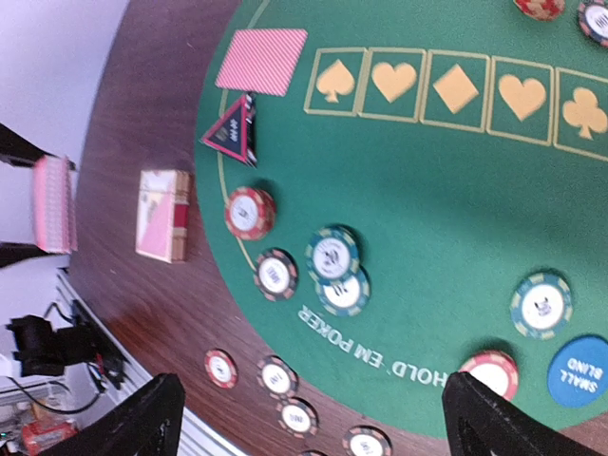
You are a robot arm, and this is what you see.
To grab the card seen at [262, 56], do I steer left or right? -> I'd say left.
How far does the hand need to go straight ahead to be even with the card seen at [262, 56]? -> Roughly 24.1 centimetres ahead of the tips.
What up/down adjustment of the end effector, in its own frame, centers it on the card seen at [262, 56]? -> Move the gripper 12.2 centimetres up.
